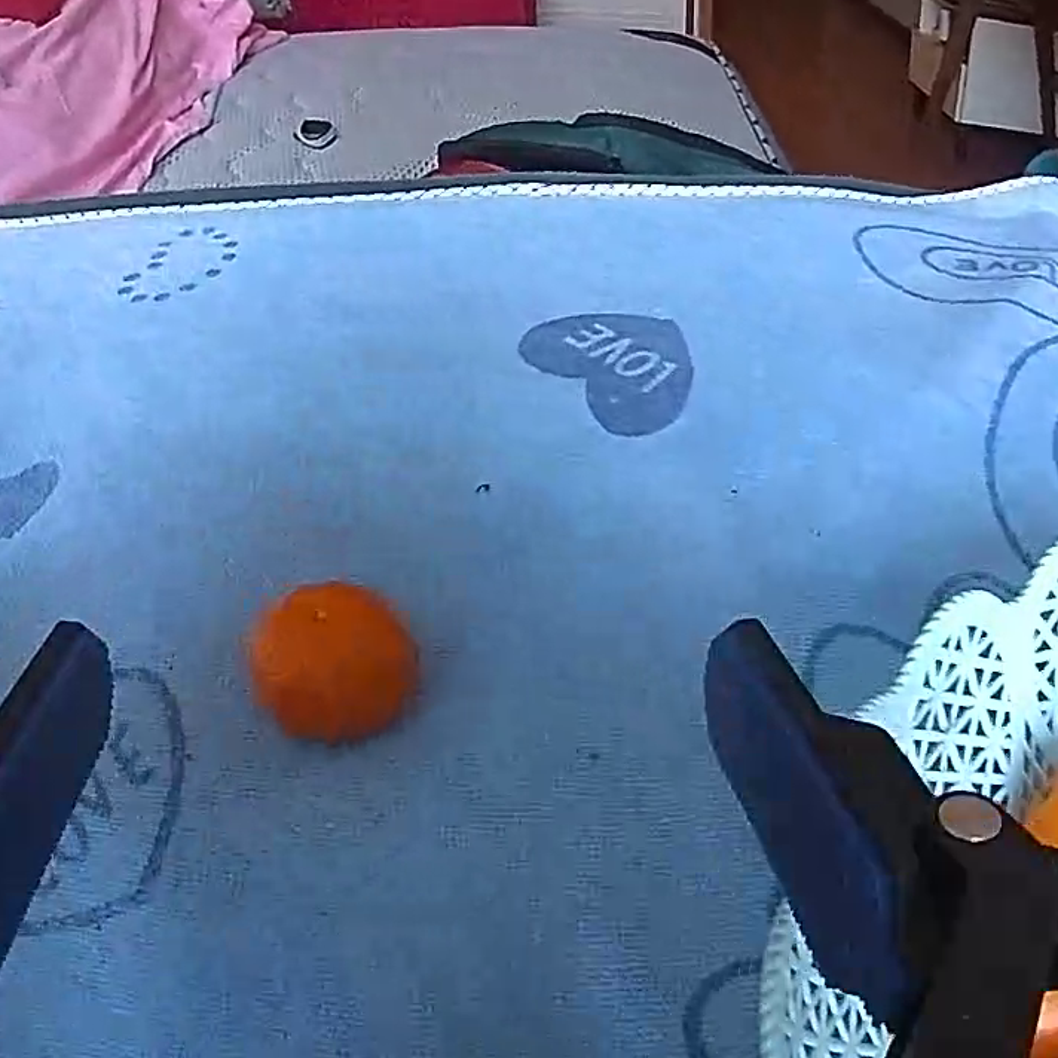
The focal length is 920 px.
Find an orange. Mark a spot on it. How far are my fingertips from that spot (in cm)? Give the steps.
Where the fingertips would meet: at (406, 649), depth ≈ 12.9 cm
Orange: at (332, 659), depth ≈ 20.2 cm
Ahead = object depth - fingertip depth = 20.2 - 12.9 = 7.3 cm
Right of the fingertips ≈ -1.6 cm
Down from the fingertips ≈ 2.3 cm
Straight-line distance = √(ahead² + right² + down²) = √(7.3² + (-1.6)² + 2.3²) = 7.8 cm
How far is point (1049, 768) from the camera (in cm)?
15.7
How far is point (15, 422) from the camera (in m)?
0.33
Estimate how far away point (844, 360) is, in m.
0.31
